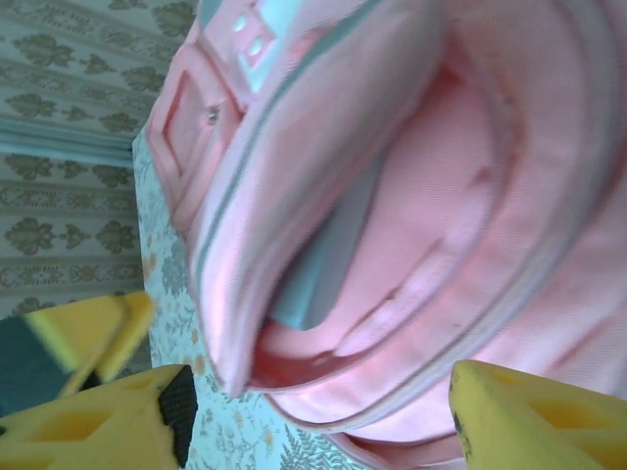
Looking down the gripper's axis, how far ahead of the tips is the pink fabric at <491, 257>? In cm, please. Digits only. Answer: 5.5
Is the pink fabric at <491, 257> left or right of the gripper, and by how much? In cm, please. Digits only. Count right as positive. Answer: 6.4
